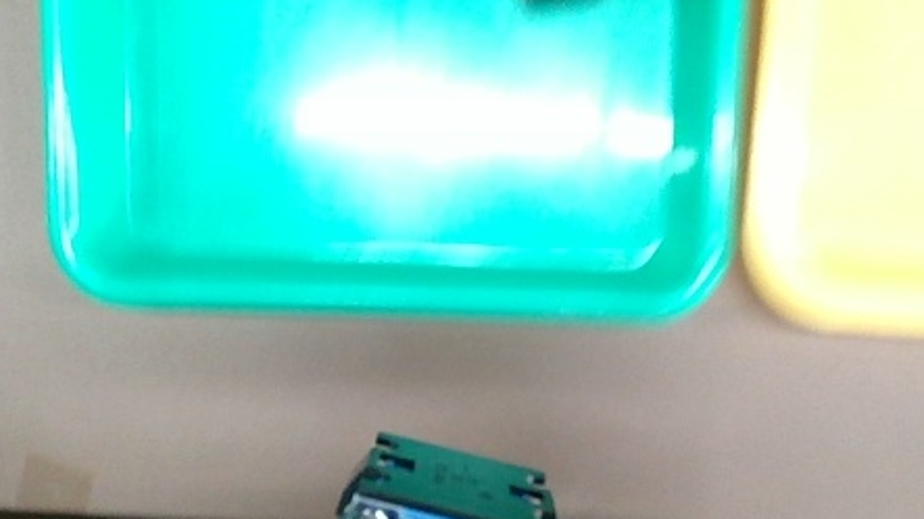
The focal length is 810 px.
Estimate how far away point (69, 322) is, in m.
0.327
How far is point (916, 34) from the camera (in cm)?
31.0
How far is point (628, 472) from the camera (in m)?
0.333
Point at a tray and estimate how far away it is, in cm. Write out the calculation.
Pixel: (315, 107)
Opposite edges: (44, 75), (739, 75)
Span in the image = 739 - 44 = 695 px
True span ≈ 25.1 cm
Distance from the camera = focal length * true span / span in the image = 810 * 25.1 / 695 = 29.3 cm
